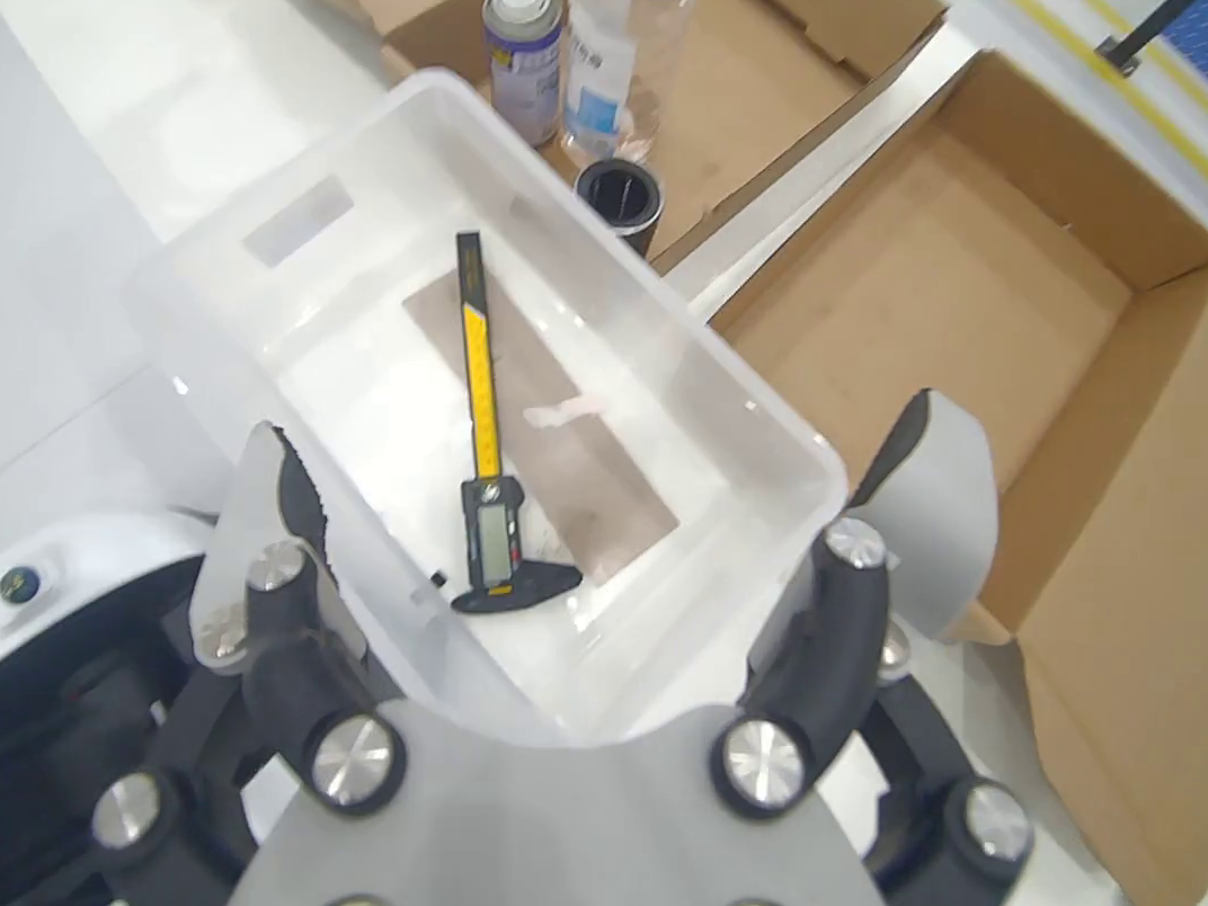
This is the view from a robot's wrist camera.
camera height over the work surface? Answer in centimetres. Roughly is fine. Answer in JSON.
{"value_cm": 33}
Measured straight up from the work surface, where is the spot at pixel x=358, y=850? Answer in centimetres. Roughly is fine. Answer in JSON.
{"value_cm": 26}
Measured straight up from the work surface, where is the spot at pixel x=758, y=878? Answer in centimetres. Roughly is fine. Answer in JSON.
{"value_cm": 27}
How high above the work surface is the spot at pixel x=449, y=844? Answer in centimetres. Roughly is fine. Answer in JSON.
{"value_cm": 26}
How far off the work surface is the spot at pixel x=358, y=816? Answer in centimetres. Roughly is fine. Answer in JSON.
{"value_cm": 26}
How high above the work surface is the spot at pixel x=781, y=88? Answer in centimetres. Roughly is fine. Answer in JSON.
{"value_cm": 0}
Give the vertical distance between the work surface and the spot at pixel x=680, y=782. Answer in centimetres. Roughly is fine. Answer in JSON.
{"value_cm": 26}
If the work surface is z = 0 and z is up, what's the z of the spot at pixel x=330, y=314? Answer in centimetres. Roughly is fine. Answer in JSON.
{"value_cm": 0}
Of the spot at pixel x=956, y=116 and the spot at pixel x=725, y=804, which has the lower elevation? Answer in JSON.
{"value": "spot at pixel x=956, y=116"}
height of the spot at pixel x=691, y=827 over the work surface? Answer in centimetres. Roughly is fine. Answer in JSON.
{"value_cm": 26}
